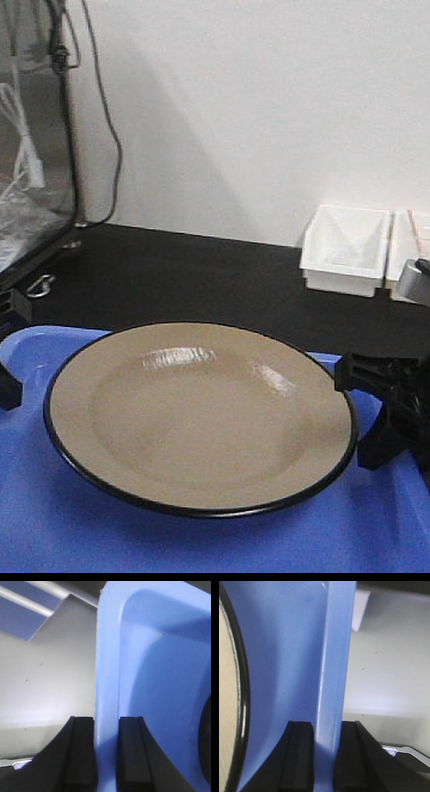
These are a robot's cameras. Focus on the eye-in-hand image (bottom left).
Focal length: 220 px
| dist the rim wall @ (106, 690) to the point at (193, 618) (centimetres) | 10.8 |
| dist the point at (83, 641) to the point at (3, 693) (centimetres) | 45.5 |
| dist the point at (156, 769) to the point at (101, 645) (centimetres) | 6.5 |
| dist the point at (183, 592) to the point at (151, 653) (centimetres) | 5.6 |
